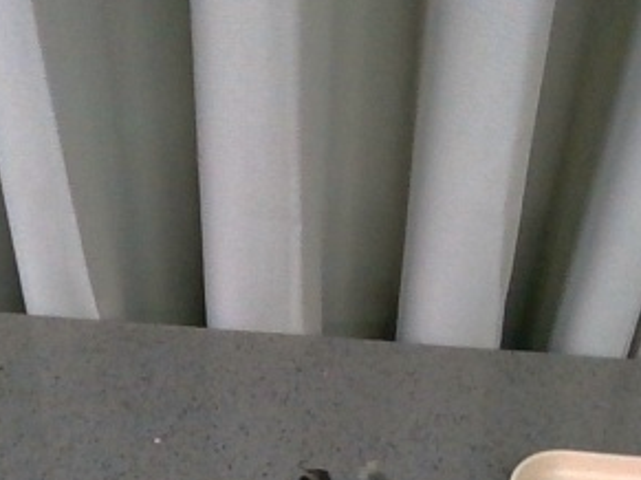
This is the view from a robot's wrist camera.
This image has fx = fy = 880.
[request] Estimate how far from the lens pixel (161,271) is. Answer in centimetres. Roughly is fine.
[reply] 62 centimeters
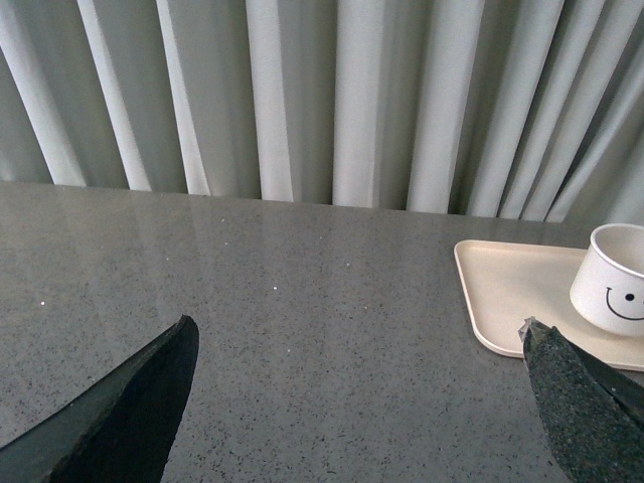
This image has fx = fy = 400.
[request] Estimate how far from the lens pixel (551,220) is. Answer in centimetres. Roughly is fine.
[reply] 69 centimeters
